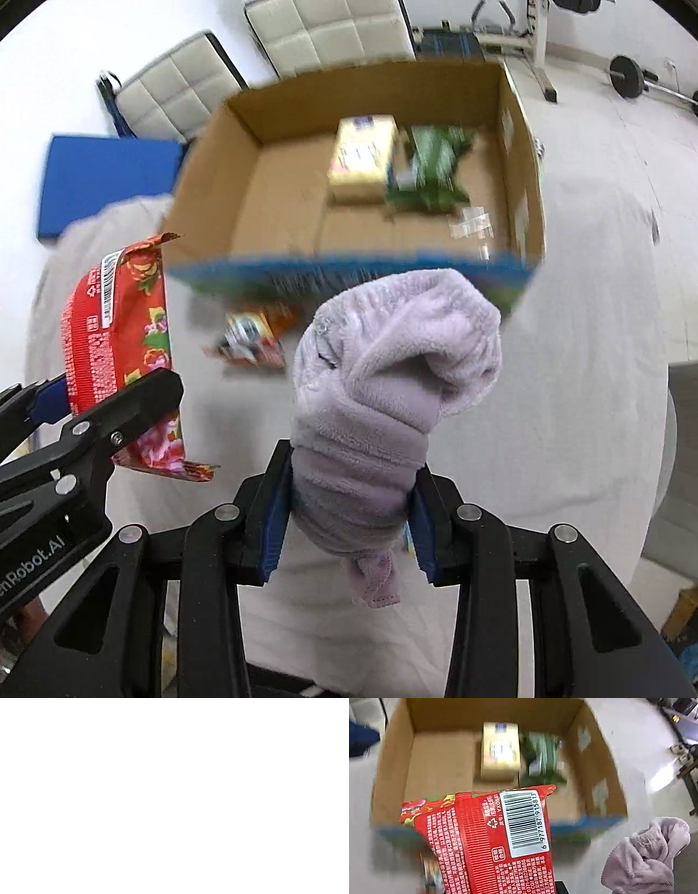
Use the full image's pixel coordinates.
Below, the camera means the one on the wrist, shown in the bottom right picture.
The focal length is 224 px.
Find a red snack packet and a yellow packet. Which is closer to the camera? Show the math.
Red snack packet: pixel (499, 878), depth: about 9.2 cm
Yellow packet: pixel (501, 750), depth: about 36.0 cm
Depths: 9.2 < 36.0
Closer to the camera: red snack packet
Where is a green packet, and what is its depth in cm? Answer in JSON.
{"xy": [541, 754], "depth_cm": 36.1}
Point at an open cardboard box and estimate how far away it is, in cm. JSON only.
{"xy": [393, 761], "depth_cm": 31.5}
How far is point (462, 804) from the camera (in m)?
0.10
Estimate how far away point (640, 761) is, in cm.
150.8
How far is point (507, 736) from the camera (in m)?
0.37
